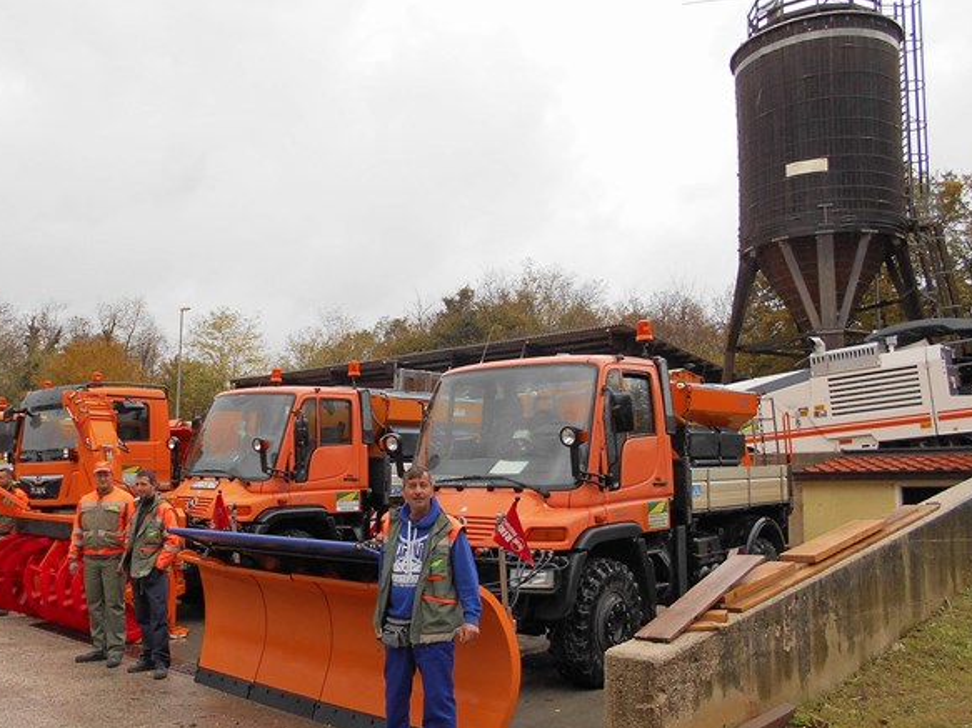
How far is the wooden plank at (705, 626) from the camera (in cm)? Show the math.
Opposite edges: (689, 626), (727, 626)
Actual span ≈ 21.1 cm
Apparent span = 727 − 689 = 38 px
Focal length ≈ 900 px
Distance from the camera = focal length × actual span ÷ apparent span = 900 × 21.1 ÷ 38 = 499.7 cm
